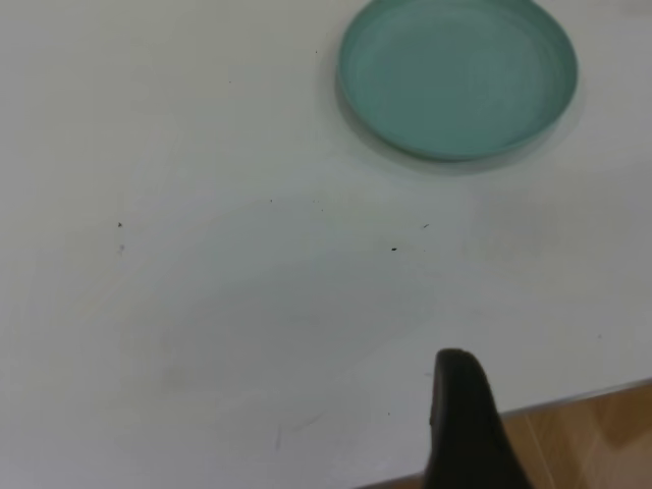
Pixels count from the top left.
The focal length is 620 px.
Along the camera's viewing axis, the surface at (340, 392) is 42.5 centimetres out.
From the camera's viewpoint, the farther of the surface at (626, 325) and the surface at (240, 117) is the surface at (240, 117).
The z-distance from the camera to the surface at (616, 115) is 52.4 centimetres.
